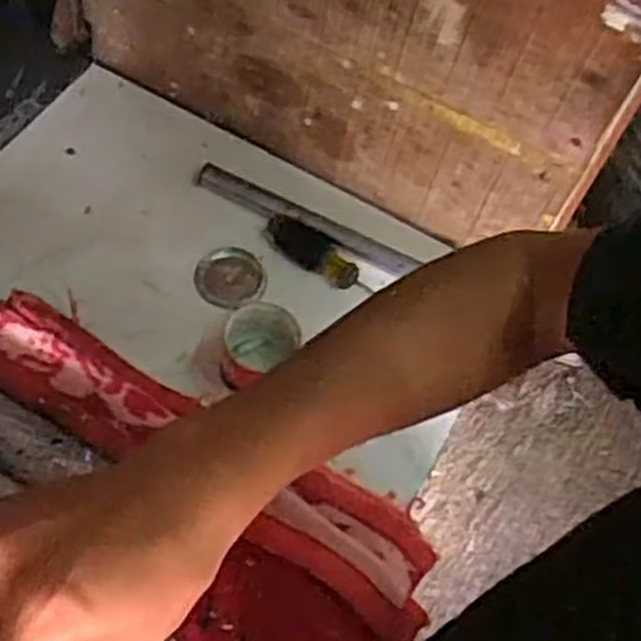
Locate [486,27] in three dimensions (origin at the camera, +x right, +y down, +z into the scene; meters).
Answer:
(0.136, -0.243, 0.729)

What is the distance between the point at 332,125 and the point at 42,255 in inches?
12.84

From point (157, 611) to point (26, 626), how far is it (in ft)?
0.173

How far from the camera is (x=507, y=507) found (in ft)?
5.022

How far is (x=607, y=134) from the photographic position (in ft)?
2.491

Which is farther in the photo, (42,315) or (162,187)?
(162,187)

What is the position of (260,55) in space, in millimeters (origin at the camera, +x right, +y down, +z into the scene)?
(-62, -271, 878)

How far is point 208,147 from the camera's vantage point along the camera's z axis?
96.0cm

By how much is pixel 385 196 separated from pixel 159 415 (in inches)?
13.82

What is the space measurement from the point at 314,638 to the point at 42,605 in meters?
0.485

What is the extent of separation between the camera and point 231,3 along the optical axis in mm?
848

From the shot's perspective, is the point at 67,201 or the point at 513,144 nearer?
the point at 513,144

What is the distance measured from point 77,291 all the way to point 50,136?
20.6 cm

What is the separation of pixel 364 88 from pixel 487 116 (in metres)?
0.125

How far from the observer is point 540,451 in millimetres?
1571

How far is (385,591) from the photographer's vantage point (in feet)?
2.437

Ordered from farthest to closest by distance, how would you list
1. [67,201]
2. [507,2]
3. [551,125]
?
[67,201]
[551,125]
[507,2]

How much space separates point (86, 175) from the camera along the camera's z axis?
92.1 cm

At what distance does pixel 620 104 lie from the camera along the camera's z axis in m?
0.729

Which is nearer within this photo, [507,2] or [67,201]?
[507,2]

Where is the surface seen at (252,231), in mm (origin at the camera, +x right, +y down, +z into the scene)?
(-72, -94, 911)

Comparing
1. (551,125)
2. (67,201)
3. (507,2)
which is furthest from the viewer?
(67,201)

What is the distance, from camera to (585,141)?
76.6cm
